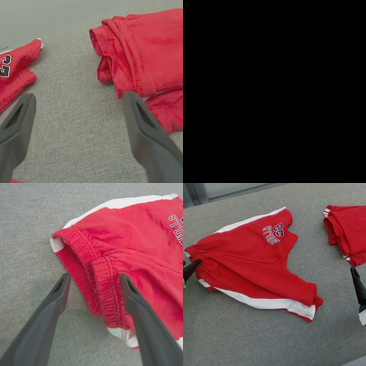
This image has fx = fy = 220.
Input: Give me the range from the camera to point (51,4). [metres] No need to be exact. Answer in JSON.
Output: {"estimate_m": 0.70}
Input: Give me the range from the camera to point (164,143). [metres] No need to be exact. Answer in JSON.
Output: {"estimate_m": 0.08}
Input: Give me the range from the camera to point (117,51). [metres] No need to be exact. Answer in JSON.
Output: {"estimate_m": 0.23}
